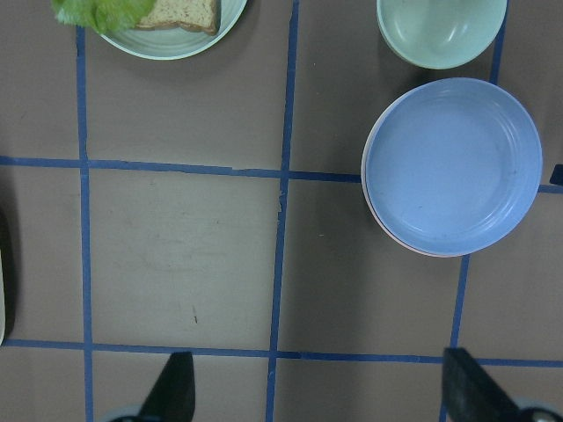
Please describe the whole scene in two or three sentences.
A camera looks down on a grey-brown surface marked with a grid of blue lines. At the top left there is a pale plate with bread and something leafy and green, and on the right there is a round pale blue dish with a pale green one above it. Two dark gripper fingers show at the bottom, and part of another object is visible at the left edge.
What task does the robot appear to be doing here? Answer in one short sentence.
It seems to be handling food and dishes on a tabletop, perhaps putting together a sandwich.
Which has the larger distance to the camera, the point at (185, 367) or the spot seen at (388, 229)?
the spot seen at (388, 229)
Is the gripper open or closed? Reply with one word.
Open
